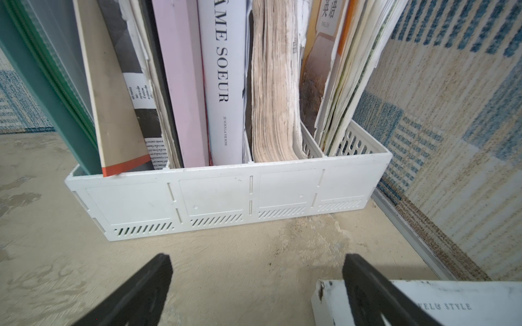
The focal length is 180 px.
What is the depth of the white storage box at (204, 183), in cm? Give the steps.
Real span ≈ 32.5 cm
Endpoints: (78, 200), (390, 160)
Apparent span = √((390 − 78)² + (200 − 160)²) = 315 px
Depth = focal length × real span ÷ apparent span = 180 × 32.5 ÷ 315 = 18.6 cm
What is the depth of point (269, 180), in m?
0.195
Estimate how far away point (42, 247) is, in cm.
20.3
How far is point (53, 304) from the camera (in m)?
0.165
